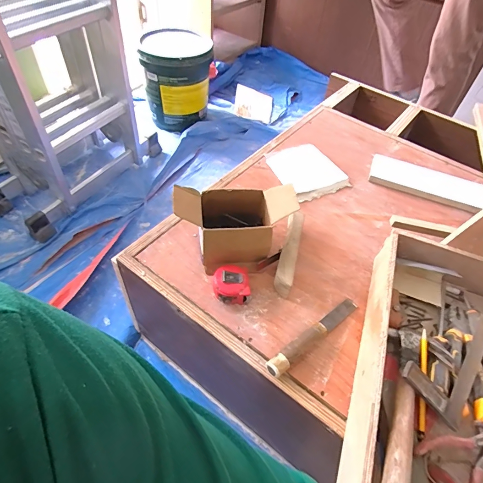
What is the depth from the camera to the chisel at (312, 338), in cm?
55.1
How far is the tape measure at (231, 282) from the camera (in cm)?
58.8
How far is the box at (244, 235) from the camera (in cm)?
61.2
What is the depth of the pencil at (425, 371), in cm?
49.0
